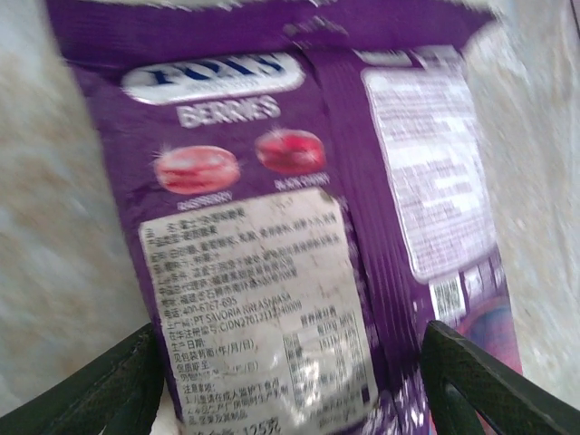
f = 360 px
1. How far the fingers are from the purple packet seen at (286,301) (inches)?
0.8
